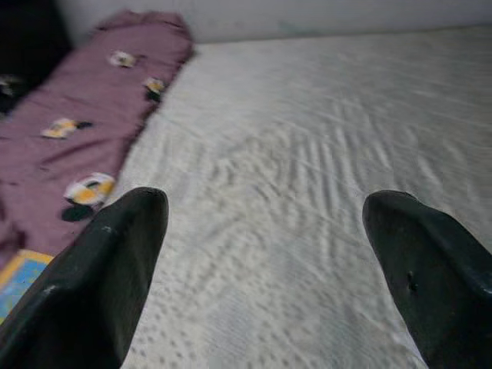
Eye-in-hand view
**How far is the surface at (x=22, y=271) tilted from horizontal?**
8°

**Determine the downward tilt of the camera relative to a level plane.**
40°

